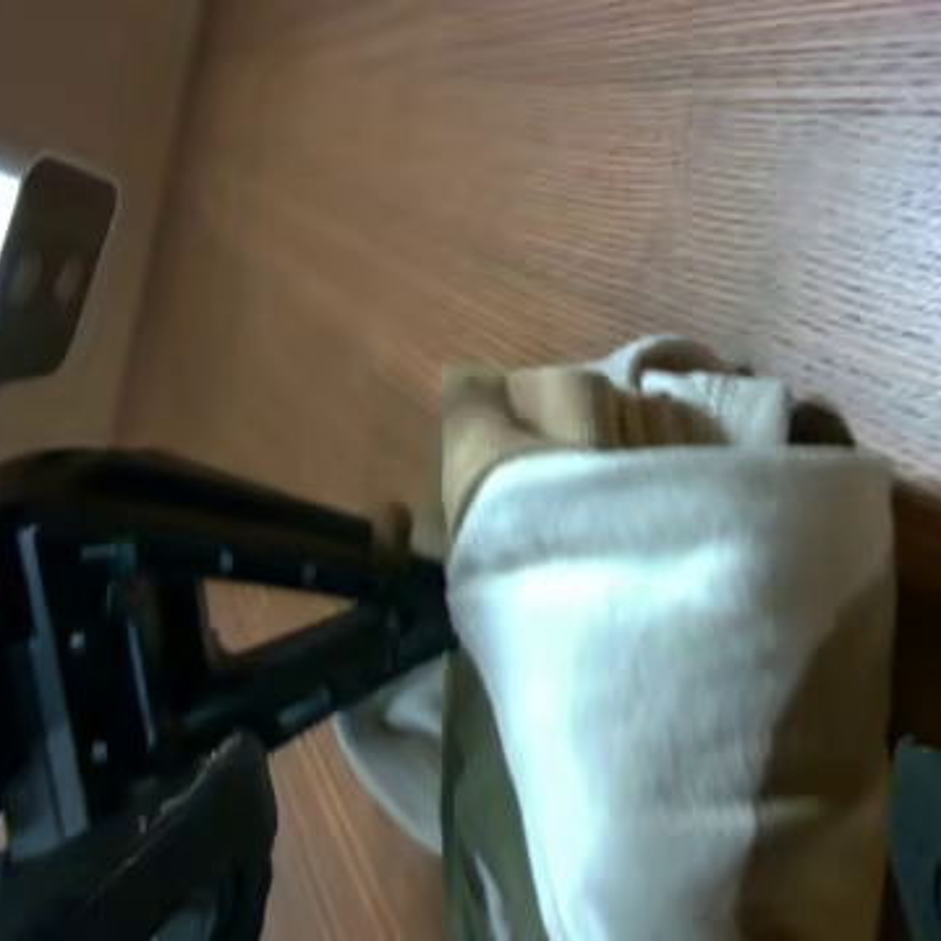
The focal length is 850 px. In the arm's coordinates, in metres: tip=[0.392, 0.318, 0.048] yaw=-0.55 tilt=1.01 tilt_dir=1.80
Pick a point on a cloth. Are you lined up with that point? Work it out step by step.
Cloth: pixel (670, 592)
Where the gripper would land if lowered vertically: (779, 757)
Offset right in the picture: about -0.009 m
Offset up in the picture: about 0.023 m
Picture right, in the arm's axes = (cos(yaw), sin(yaw)) = (cos(-0.55), sin(-0.55)) = (0.853, -0.523)
Picture up, in the arm's axes = (-sin(yaw), cos(yaw)) = (0.523, 0.853)
Move = offset right * picture right + offset up * picture up = -0.009 * (0.853, -0.523) + 0.023 * (0.523, 0.853) = (0.004, 0.024) m
New position = tip + move = (0.392, 0.318) + (0.004, 0.024) = (0.396, 0.342) m
Distance to move = sqrt(0.004^2 + 0.024^2) = 0.024 m
Lined up (within 0.02 m)? 0.024 >= 0.02, so no
